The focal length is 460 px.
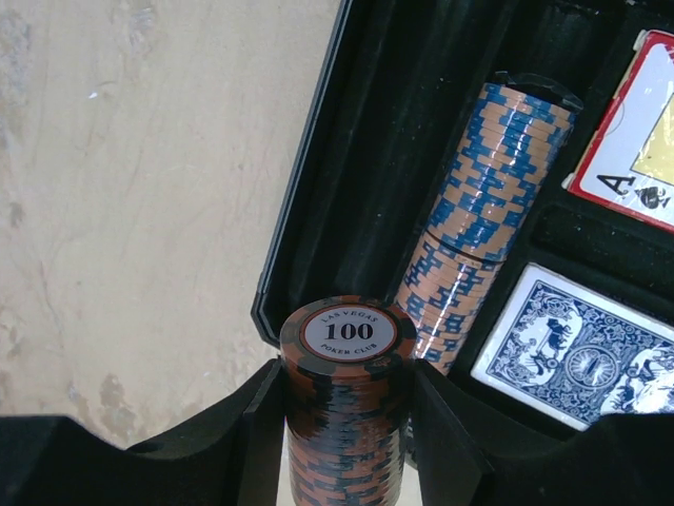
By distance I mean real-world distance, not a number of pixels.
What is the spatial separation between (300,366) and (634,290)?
0.17m

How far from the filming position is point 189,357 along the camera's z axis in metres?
0.34

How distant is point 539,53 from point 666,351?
0.460 ft

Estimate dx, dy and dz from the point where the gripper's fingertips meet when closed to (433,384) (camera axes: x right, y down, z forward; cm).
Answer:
(2.1, -0.4, -3.0)

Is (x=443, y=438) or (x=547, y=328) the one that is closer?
(x=443, y=438)

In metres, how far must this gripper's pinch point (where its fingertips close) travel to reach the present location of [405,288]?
0.08

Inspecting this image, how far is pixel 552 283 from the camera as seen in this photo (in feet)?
0.67

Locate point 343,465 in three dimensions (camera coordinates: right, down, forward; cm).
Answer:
(0.2, 5.9, 12.6)

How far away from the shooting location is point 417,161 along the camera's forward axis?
0.23 m

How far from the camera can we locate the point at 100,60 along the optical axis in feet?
1.00

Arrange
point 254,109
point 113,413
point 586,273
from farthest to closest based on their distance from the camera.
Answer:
point 113,413
point 254,109
point 586,273

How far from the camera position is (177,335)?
34.0 cm

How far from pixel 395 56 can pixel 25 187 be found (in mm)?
313

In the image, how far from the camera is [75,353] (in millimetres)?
394

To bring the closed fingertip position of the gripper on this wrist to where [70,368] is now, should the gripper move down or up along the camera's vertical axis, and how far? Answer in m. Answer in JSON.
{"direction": "down", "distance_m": 0.062}

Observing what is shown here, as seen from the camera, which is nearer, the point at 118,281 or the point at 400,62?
the point at 400,62

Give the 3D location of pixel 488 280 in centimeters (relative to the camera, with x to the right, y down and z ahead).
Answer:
(6.8, 1.2, 20.1)

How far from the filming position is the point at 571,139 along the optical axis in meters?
0.19

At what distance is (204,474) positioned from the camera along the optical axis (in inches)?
2.50

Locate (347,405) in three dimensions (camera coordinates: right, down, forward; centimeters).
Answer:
(0.3, 3.9, 11.7)

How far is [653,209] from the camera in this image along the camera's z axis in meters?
0.18

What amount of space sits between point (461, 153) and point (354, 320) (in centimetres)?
9.6

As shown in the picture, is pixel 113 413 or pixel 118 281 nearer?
pixel 118 281

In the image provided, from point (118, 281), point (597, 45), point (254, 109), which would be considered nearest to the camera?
point (597, 45)

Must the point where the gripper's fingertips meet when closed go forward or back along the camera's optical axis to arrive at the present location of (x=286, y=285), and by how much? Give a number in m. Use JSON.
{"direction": "forward", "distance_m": 0.095}

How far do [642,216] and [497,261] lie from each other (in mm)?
60

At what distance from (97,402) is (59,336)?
0.212ft
